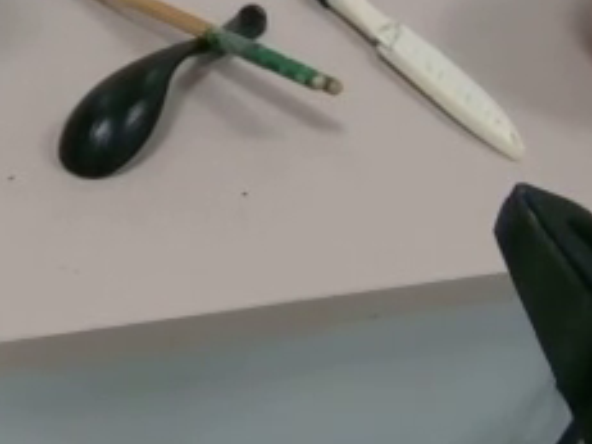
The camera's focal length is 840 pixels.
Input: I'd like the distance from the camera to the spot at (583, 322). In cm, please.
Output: About 11.3 cm.
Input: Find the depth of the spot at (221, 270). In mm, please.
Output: Looks like 321 mm.
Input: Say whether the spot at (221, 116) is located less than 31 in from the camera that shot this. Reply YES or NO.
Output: YES
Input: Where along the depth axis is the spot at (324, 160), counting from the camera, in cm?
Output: The camera is 38.8 cm from the spot at (324, 160).
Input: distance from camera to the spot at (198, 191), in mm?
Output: About 358 mm.
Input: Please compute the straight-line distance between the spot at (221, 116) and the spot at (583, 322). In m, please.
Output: Somewhere around 0.306 m.
